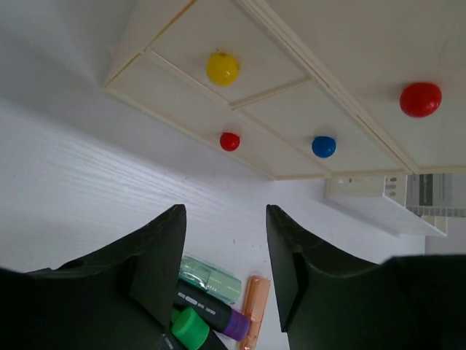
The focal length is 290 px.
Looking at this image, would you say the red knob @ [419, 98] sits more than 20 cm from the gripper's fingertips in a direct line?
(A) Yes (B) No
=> (B)
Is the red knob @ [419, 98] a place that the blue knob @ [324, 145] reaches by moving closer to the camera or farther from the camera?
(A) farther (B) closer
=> (B)
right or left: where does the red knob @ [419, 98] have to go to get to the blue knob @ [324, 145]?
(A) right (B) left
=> (B)
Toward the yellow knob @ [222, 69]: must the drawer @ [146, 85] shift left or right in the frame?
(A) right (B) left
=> (A)
